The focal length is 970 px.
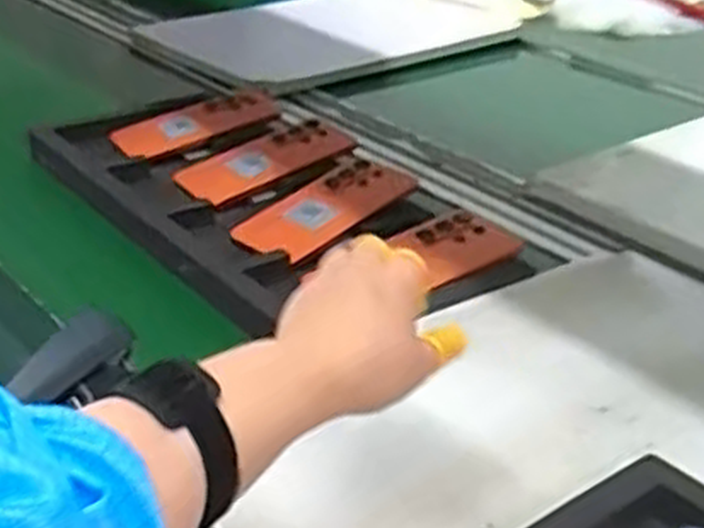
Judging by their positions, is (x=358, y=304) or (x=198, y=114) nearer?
(x=358, y=304)

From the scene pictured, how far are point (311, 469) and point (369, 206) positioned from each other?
14.00 inches

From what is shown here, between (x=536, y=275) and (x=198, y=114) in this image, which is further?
(x=198, y=114)

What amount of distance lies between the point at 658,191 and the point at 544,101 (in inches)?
18.15

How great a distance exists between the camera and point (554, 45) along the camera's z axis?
4.788ft

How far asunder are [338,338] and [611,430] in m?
0.23

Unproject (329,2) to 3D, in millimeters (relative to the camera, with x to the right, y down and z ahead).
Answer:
(-39, -418, 1579)

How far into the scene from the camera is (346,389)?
0.45 meters

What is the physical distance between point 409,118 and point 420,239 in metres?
0.56

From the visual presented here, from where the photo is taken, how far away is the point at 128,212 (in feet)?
2.68

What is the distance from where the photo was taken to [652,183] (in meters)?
0.97

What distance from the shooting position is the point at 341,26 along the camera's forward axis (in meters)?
1.55

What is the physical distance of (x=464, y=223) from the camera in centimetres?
81.9

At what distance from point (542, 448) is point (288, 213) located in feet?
1.15

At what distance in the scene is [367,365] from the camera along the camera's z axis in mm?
458

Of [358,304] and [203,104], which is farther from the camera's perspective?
[203,104]

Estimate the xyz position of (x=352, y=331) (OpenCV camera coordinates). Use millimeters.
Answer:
(-1, 33, 465)

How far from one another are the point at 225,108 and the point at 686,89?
2.346ft

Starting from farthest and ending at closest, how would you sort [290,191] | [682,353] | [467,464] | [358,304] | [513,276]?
[290,191], [513,276], [682,353], [467,464], [358,304]

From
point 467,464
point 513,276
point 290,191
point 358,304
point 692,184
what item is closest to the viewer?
point 358,304

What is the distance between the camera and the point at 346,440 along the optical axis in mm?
573

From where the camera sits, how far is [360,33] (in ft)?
5.12

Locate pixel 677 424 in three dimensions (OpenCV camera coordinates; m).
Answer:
(0.200, 0.101, 0.620)
